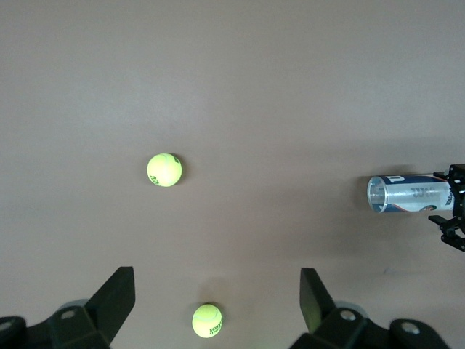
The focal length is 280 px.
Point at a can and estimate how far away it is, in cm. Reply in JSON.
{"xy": [409, 193], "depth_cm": 53.7}
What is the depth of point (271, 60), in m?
0.57
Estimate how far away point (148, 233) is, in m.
0.64
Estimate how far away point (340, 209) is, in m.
0.62
